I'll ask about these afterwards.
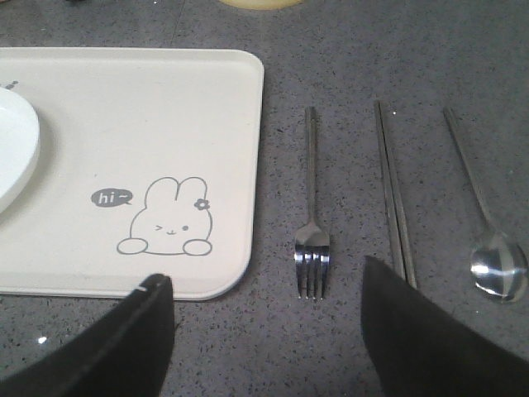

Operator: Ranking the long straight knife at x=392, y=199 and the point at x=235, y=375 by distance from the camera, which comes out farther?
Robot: the long straight knife at x=392, y=199
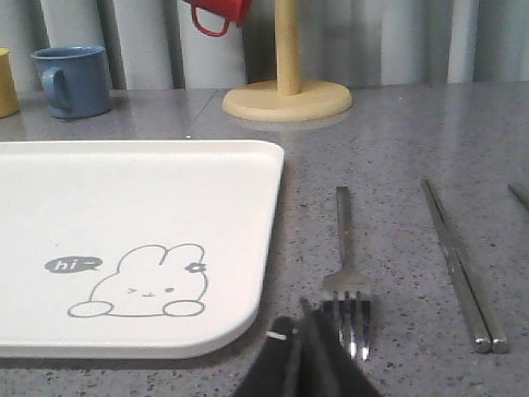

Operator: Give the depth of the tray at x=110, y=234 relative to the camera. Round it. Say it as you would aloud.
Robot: thirty-four centimetres
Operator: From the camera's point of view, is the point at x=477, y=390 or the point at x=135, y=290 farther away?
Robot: the point at x=135, y=290
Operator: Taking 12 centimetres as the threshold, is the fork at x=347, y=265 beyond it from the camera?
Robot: yes
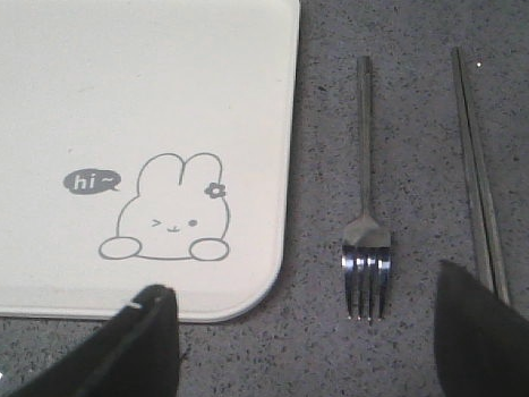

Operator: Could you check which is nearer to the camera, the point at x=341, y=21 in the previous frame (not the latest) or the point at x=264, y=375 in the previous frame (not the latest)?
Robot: the point at x=264, y=375 in the previous frame (not the latest)
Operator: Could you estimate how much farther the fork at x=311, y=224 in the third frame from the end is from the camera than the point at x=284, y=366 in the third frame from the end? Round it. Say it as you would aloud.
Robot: six centimetres
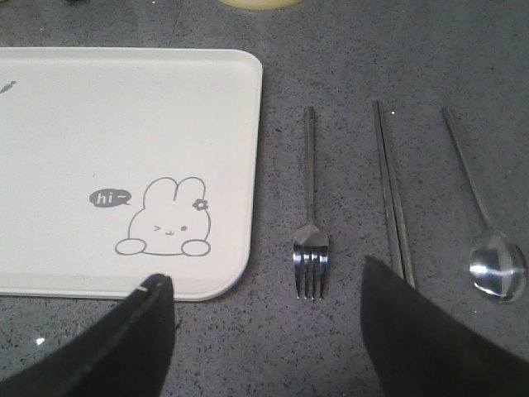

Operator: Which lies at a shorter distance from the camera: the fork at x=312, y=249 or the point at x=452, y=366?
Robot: the point at x=452, y=366
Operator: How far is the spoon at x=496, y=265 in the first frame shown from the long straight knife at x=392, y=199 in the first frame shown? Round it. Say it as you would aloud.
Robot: eight centimetres
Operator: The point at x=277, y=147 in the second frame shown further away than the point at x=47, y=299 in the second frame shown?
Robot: yes
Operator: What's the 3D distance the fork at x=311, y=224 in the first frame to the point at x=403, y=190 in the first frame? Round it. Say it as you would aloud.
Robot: eight centimetres
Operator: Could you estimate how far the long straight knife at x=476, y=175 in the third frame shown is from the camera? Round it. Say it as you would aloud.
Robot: thirty centimetres
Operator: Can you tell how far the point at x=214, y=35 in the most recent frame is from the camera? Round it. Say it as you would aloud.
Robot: forty-five centimetres
